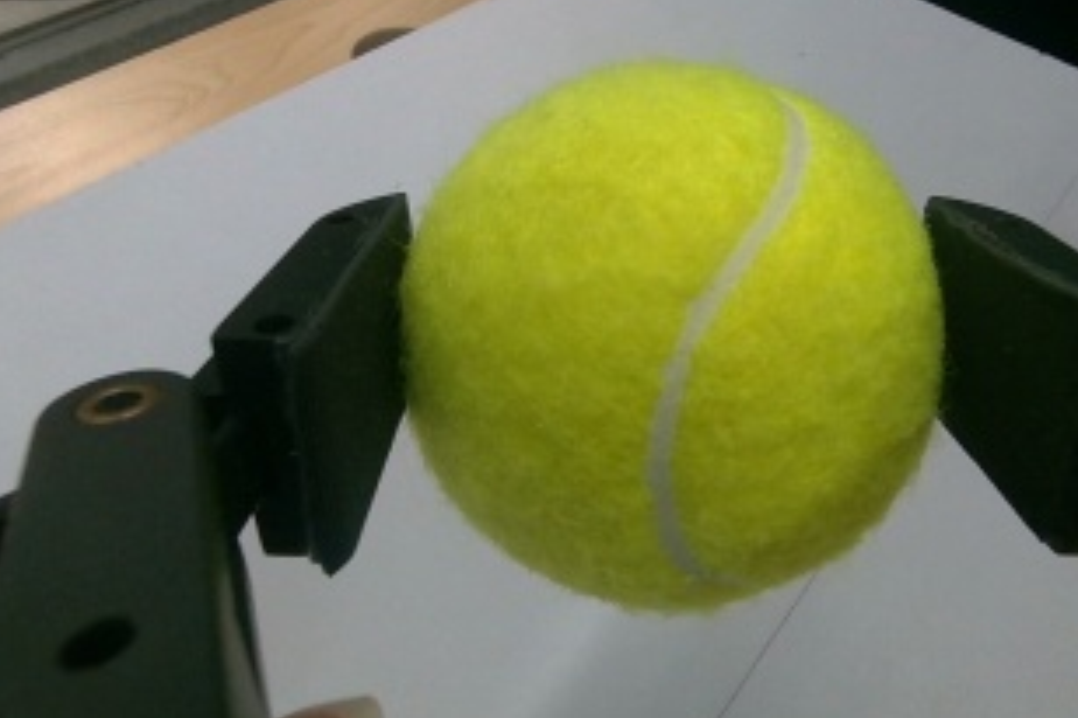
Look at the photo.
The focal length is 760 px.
[INFO] the yellow tennis ball width, estimated: 2.6 inches
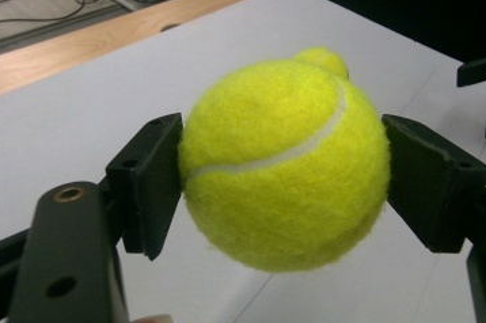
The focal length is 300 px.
[INFO] the fuzzy yellow-green tennis ball width, estimated: 2.5 inches
